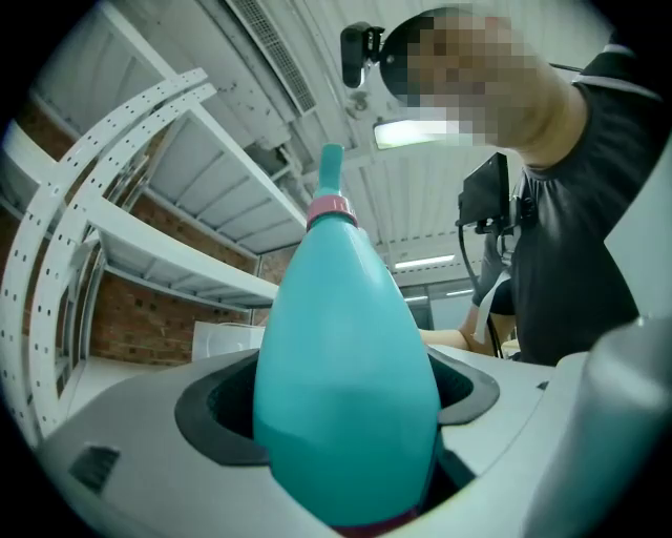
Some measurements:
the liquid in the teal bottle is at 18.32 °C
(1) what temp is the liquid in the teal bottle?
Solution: the liquid in the teal bottle is at 18.32 °c.
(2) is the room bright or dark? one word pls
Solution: bright
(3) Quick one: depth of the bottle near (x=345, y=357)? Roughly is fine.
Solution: 60 mm.
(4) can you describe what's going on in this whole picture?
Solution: a wide, fisheye view looks up past a teal bottle with a pinkish collar and a spout. a person in a dark shirt with their face pixelated stands on the right, with black gear on their head and chest. white metal shelving and a brick wall are on the left, under a white ceiling with lights.
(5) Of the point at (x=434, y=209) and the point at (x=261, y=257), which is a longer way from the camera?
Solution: The point at (x=434, y=209).
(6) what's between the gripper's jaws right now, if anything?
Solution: a teal squeeze bottle
